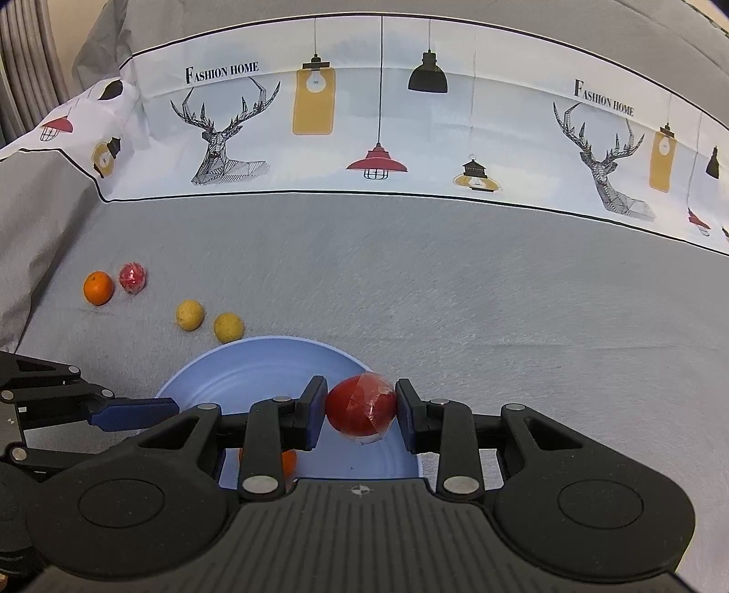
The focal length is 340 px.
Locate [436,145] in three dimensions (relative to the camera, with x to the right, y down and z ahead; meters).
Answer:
(0.108, -0.226, 0.439)

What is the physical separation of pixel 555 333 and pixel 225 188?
0.428 metres

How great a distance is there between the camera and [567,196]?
0.400m

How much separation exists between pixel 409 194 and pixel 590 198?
275mm

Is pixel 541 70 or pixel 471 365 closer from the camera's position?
pixel 471 365

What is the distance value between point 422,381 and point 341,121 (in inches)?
15.03

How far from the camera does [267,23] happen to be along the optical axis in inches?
14.35

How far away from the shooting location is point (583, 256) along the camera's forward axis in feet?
1.083

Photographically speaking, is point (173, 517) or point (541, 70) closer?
point (173, 517)

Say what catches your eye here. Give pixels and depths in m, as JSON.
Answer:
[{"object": "wrapped red fruit", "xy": [361, 409], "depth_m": 0.125}]

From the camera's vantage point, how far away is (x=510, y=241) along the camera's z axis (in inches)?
13.57

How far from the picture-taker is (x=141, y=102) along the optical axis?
1.402 ft

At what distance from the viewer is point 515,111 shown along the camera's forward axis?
406mm

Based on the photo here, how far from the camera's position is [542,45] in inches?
13.29

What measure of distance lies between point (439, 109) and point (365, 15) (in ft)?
0.592

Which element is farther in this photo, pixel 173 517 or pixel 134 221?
pixel 134 221

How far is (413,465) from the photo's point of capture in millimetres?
191

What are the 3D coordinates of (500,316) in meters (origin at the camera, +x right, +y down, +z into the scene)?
(0.123, 0.010, 0.284)
